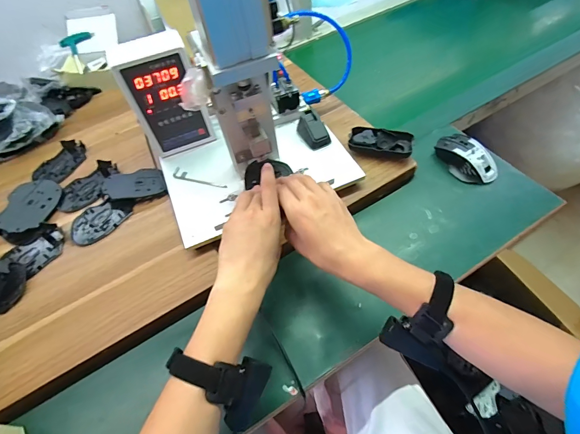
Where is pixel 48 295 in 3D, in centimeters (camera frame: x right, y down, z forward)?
(-35.8, 11.6, 51.5)

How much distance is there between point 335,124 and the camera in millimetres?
646

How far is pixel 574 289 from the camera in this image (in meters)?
1.293

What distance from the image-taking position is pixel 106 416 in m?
0.441

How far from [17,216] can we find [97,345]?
27.9 cm

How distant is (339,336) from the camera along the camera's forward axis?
46.7cm

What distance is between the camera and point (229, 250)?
15.86 inches

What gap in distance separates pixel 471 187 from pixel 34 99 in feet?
2.987

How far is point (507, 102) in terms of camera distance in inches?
28.05

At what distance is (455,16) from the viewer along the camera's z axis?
45.29 inches

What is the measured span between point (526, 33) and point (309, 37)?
67.1 centimetres

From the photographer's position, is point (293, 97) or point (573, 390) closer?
point (573, 390)

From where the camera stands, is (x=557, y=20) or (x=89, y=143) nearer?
(x=89, y=143)

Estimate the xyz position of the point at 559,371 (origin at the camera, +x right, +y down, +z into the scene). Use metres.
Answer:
(0.244, 0.140, 0.305)

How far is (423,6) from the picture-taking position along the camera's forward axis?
118.4 cm

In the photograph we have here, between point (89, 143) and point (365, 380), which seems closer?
point (365, 380)

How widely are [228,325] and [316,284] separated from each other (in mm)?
194

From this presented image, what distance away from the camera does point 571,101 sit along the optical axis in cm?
90.4

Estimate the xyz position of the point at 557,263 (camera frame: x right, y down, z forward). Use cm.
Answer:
(105.4, 18.2, 132.5)

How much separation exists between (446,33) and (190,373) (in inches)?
54.25

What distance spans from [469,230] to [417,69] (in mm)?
1112

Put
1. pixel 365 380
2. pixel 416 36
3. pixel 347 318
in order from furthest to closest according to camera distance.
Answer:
1. pixel 416 36
2. pixel 365 380
3. pixel 347 318

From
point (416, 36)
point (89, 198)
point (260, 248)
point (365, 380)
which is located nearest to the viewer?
point (260, 248)
